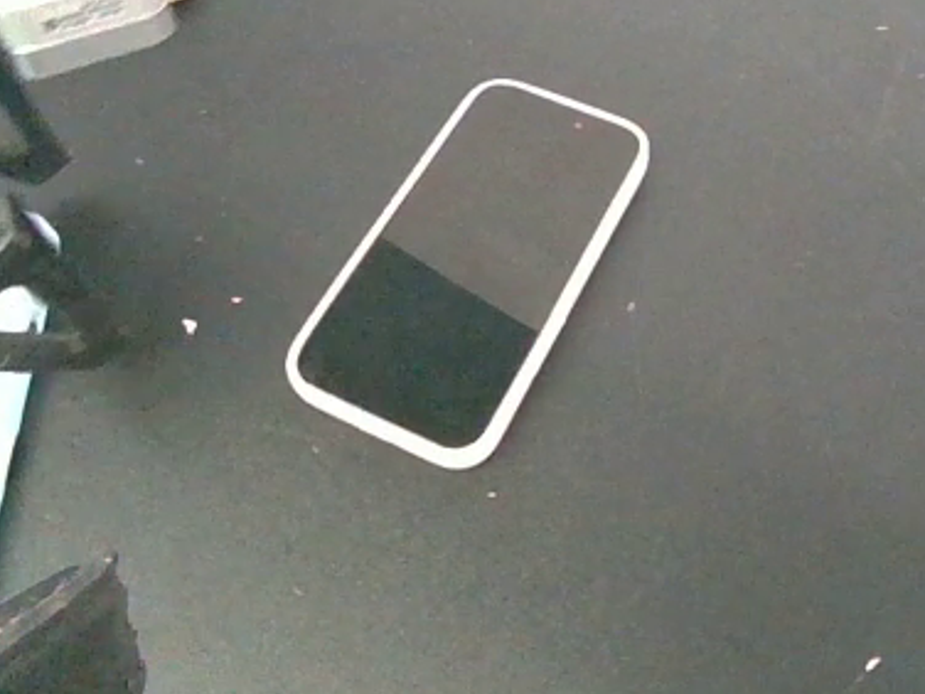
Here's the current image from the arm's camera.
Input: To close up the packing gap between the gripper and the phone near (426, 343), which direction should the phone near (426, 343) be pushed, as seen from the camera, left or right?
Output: Right.
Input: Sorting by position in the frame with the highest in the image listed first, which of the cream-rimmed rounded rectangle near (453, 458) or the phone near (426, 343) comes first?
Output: The phone.
